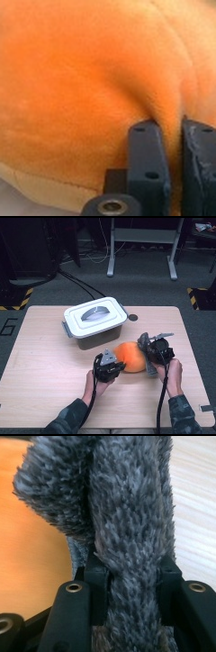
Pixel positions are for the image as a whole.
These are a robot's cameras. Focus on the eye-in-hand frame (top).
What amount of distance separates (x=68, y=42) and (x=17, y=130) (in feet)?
0.101

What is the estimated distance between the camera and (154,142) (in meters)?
0.091

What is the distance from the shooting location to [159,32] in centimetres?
10.0

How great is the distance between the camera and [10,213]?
0.170m

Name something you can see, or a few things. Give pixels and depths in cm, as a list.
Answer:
- orange fabric [102, 74]: 10.3 cm

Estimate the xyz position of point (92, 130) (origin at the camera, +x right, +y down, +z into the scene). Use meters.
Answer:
(-0.004, 0.007, 0.105)

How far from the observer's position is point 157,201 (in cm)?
7.6

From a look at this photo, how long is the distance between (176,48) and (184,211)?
44 mm

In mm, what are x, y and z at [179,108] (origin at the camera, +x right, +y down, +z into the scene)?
(21, 0, 103)

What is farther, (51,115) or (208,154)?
(51,115)

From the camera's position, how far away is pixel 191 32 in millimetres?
111

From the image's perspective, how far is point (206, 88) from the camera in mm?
114

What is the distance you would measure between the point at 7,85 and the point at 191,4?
63mm

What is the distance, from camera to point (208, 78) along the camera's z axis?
11.4 cm

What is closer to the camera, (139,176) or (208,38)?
(139,176)

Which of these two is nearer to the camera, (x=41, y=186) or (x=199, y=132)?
(x=199, y=132)

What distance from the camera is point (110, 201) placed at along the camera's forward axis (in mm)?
71
